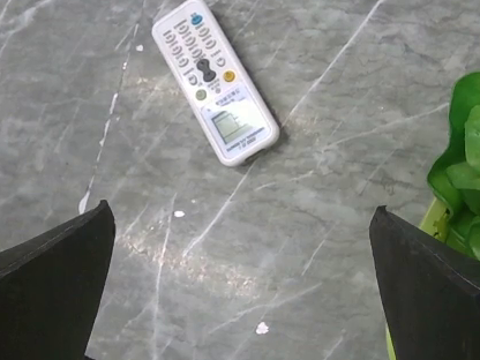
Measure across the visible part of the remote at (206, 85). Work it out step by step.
Real span ≈ 4.7 cm
Edges: (186, 98), (241, 65)
Apparent span = √((241 − 186)² + (98 − 65)²) = 64 px
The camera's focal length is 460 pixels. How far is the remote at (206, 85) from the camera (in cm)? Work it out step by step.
Distance = focal length × real span / apparent span = 460 × 4.7 / 64 = 33.8 cm
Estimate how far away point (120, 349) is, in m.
0.36
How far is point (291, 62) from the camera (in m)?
0.35
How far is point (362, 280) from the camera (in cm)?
31.9
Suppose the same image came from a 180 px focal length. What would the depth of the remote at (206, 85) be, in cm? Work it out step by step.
Distance = focal length × real span / apparent span = 180 × 4.7 / 64 = 13.2 cm
